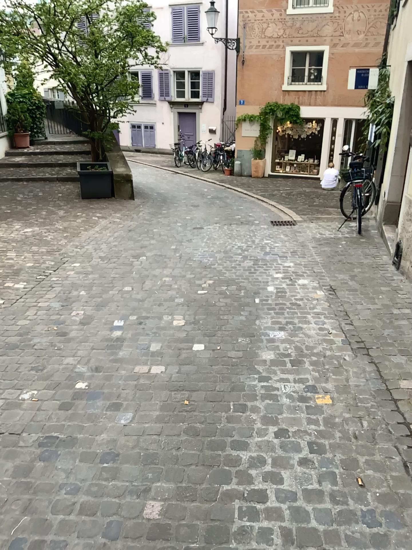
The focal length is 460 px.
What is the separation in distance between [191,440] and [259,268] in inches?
112

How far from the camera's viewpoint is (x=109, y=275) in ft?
15.7

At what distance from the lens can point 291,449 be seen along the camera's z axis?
2.20 m

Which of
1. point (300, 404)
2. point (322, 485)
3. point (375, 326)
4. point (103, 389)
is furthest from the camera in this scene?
point (375, 326)

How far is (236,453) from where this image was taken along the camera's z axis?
7.17ft

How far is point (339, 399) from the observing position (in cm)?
258

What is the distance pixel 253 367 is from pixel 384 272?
2.36 m

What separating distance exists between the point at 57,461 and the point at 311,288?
9.36ft

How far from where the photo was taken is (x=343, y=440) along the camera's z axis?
2.25 meters

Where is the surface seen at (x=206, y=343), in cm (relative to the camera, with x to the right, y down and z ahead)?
(1, 54, 329)

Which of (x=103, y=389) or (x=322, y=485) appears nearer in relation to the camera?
(x=322, y=485)

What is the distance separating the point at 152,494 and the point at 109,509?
185 mm

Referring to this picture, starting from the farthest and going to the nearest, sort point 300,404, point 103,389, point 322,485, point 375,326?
point 375,326 → point 103,389 → point 300,404 → point 322,485

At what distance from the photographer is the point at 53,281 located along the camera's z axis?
183 inches

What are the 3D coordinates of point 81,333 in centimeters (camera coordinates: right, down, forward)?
(-94, 49, 350)

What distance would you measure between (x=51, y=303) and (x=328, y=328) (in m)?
2.40

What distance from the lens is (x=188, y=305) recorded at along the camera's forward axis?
3986 millimetres

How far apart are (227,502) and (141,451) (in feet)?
1.68

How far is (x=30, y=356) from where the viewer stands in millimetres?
3154

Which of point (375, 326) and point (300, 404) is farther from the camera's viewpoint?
point (375, 326)

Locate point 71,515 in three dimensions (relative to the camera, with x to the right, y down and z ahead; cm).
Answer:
(-54, 100, 185)

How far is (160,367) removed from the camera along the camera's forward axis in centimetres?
298

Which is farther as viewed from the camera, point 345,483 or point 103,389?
point 103,389
